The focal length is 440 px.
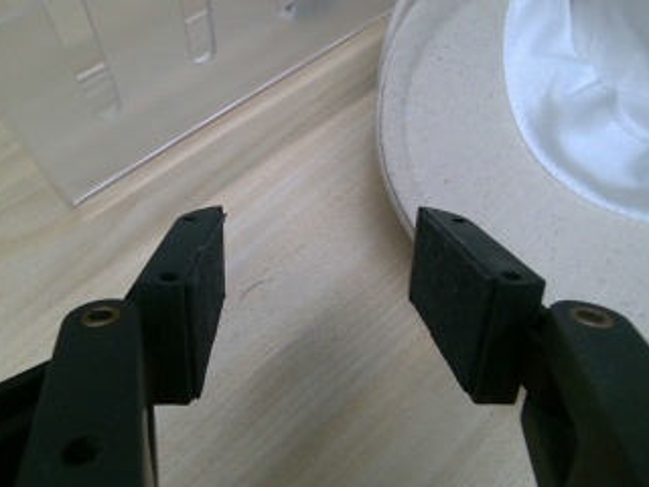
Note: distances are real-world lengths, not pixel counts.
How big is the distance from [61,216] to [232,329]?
80 millimetres

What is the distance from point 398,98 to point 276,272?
71 millimetres

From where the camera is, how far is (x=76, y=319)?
68 mm

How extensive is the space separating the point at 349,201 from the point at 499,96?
6.7 cm

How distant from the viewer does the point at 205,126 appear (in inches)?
6.95

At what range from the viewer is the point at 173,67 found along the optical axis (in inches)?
5.76

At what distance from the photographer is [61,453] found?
0.152 ft

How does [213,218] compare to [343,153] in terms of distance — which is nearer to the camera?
[213,218]

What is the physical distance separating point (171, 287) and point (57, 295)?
91 mm

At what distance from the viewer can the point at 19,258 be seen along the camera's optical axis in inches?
5.71

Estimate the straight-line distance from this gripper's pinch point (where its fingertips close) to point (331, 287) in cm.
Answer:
3.3

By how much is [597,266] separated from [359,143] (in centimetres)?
9.0

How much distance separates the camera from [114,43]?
0.126 meters

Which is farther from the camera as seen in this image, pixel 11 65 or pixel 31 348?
pixel 31 348

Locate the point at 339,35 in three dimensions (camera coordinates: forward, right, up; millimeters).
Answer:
(200, 7, 94)

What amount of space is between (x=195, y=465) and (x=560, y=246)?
120 mm

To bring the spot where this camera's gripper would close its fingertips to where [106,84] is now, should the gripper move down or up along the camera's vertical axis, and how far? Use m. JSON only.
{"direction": "up", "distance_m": 0.052}

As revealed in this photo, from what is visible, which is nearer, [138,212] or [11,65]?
[11,65]

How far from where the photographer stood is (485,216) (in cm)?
14.0

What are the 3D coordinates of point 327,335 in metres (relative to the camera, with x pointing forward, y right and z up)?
(0.135, 0.001, -0.028)

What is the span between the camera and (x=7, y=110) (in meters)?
0.116

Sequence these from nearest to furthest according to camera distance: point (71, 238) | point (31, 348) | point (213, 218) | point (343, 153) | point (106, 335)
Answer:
1. point (106, 335)
2. point (213, 218)
3. point (31, 348)
4. point (71, 238)
5. point (343, 153)

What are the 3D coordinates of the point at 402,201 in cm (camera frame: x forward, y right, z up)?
(12.7, 2.2, 1.2)

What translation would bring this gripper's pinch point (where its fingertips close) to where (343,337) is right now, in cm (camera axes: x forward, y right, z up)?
(2.3, 0.5, -2.7)

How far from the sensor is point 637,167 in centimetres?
14.8

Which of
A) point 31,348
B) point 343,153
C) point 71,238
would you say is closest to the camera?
point 31,348

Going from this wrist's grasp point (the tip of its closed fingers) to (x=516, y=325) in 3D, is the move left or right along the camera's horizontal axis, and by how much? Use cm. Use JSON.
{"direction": "right", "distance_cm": 2.9}
